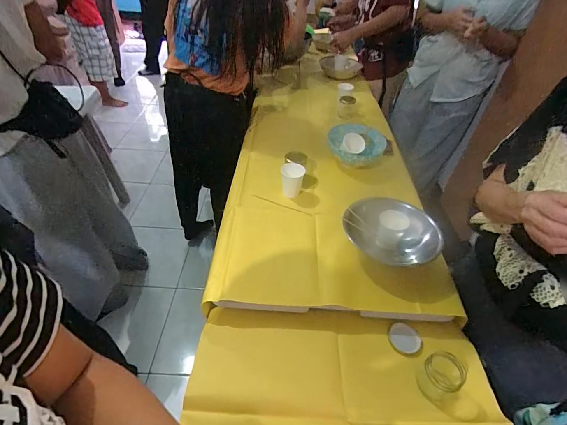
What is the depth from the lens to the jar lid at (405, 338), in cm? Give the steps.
Edge pixels: (388, 338), (421, 338)
Actual size across the line of sight ≈ 7.5 cm
Apparent size = 421 − 388 = 33 px
Focal length ≈ 310 px
Distance from the camera = focal length × actual size / apparent size = 310 × 7.5 / 33 = 70.5 cm
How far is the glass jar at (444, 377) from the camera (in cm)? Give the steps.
Edge pixels: (455, 356), (427, 398)
Actual size across the line of sight ≈ 10.0 cm
Apparent size = √((455 − 427)² + (398 − 356)²) = 50 px
Distance from the camera = focal length × actual size / apparent size = 310 × 10.0 / 50 = 62.0 cm
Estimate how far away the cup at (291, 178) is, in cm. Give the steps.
Edge pixels: (293, 162), (293, 198)
Actual size across the line of sight ≈ 11.1 cm
Apparent size = 198 − 162 = 36 px
Distance from the camera = focal length × actual size / apparent size = 310 × 11.1 / 36 = 95.6 cm
